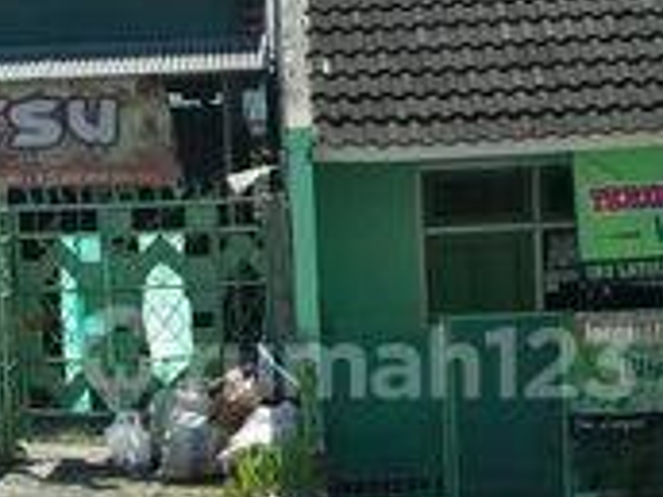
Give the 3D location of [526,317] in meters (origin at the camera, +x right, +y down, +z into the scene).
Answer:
(1.24, 0.44, 14.80)

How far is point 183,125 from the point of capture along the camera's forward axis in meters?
22.4

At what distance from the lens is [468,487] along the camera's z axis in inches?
594

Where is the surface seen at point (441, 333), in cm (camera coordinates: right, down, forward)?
(70, 54, 1480)

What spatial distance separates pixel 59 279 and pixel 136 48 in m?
6.13

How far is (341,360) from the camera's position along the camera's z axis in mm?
15529

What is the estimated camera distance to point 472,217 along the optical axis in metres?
16.2

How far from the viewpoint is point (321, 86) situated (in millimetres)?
15753

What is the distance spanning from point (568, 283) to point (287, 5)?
118 inches

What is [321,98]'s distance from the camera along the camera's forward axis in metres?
15.6

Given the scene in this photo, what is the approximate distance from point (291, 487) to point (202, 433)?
4.63 ft

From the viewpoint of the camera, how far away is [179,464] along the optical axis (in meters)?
14.9

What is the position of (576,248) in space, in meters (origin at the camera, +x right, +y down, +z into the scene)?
(1.69, 0.00, 16.03)

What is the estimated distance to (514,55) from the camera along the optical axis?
16.0 m

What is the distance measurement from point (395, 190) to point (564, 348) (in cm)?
197

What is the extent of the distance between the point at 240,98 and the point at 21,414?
6.76m

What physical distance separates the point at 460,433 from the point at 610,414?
0.98 metres

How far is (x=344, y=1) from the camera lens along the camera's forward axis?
54.8ft
